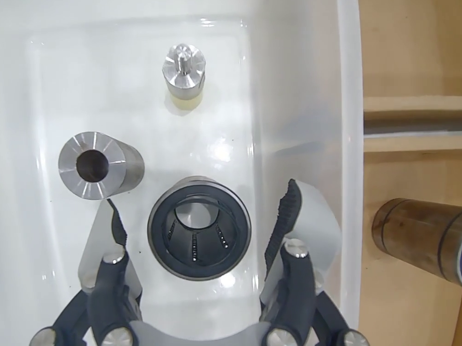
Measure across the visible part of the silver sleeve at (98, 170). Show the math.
Real span ≈ 3.7 cm
Endpoints: (86, 199), (112, 138)
Span in pixels = √((112 - 86)² + (199 - 138)²) = 66 px
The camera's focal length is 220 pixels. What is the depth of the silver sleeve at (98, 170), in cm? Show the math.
Distance = focal length × real span / span in pixels = 220 × 3.7 / 66 = 12.3 cm
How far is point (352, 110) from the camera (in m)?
0.079
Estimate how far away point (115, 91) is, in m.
0.164
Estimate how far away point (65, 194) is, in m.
0.170
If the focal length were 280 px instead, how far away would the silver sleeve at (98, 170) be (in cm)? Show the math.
Distance = focal length × real span / span in pixels = 280 × 3.7 / 66 = 15.7 cm
